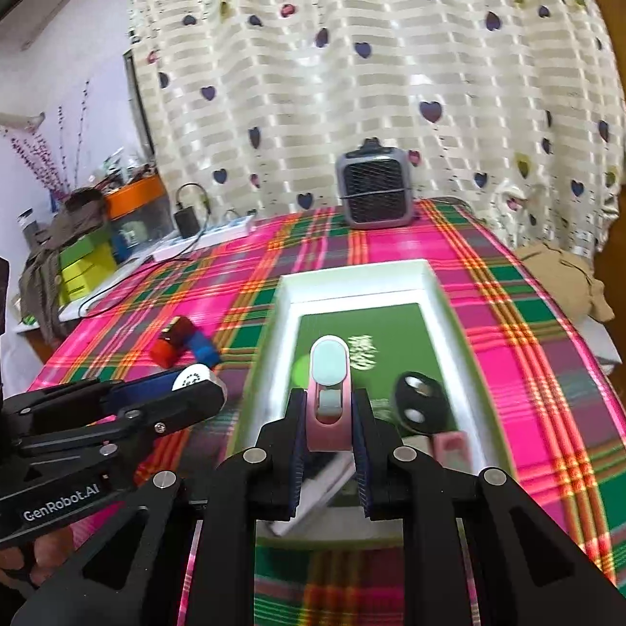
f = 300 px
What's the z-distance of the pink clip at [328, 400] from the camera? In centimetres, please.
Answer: 11.6
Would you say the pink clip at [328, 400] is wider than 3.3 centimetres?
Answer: no
